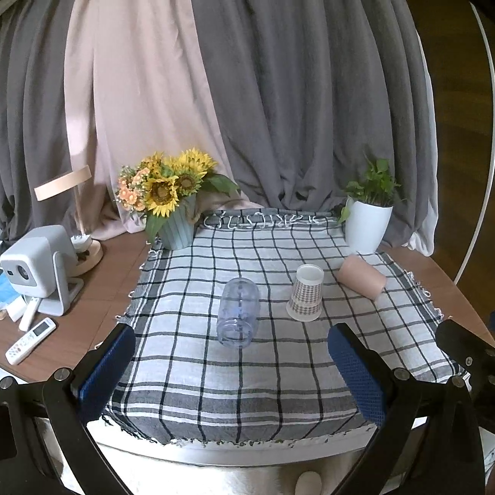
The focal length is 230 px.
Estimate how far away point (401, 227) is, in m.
0.593
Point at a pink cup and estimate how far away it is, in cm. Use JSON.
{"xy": [362, 276], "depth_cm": 44.2}
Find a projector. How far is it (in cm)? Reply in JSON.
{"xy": [38, 267], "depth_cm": 36.7}
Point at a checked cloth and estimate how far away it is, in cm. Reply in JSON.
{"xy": [234, 381], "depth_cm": 32.8}
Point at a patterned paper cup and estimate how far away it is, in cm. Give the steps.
Location: (305, 292)
Endpoints: (300, 321), (316, 265)
Size in pixels = sqrt((316 - 300)**2 + (321 - 265)**2) = 58 px
Real size ~ 10.8 cm
Depth = focal length * real size / size in pixels = 230 * 10.8 / 58 = 42.8 cm
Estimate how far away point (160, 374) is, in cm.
33.9
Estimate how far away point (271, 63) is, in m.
0.458
